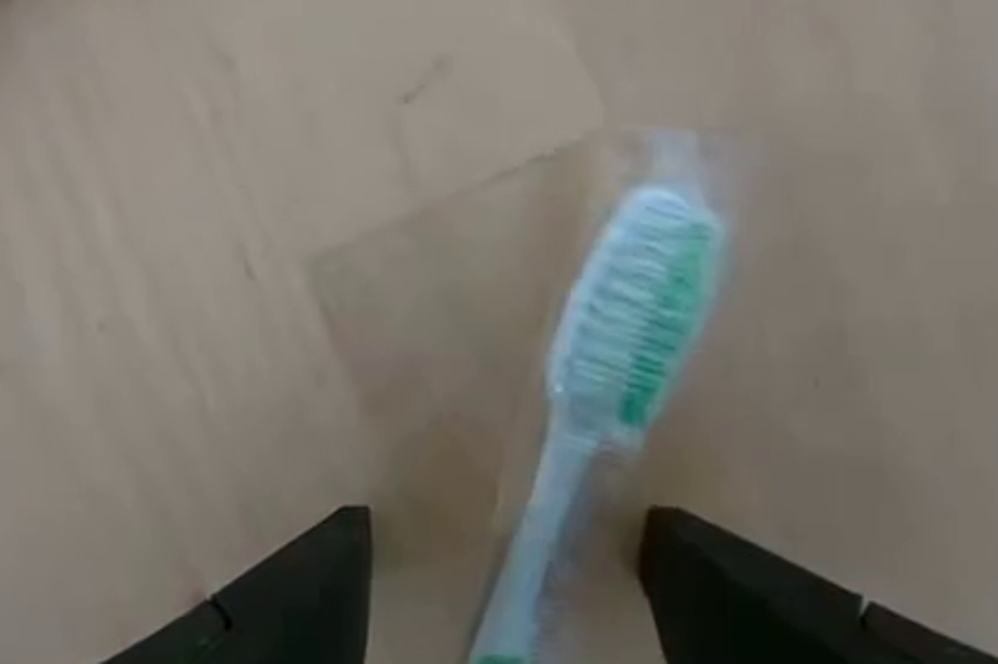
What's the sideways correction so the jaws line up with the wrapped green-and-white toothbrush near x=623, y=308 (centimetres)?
1.4 centimeters right
